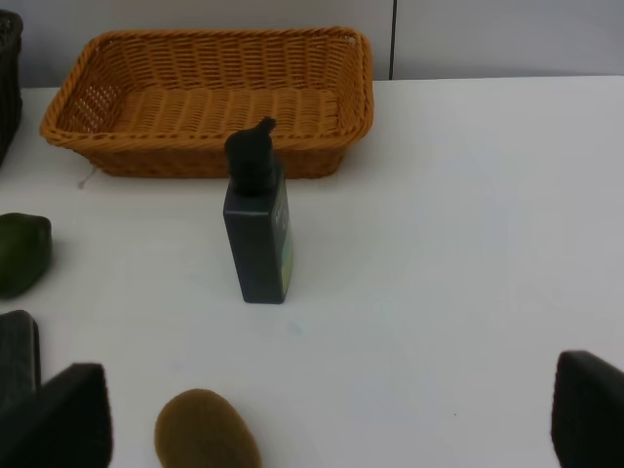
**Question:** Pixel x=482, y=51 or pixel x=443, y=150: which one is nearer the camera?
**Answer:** Should be pixel x=443, y=150.

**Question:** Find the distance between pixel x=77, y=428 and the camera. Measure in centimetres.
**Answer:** 10.5 cm or so.

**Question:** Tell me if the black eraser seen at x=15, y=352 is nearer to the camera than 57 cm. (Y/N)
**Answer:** Y

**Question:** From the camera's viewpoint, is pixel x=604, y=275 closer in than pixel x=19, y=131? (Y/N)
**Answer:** Y

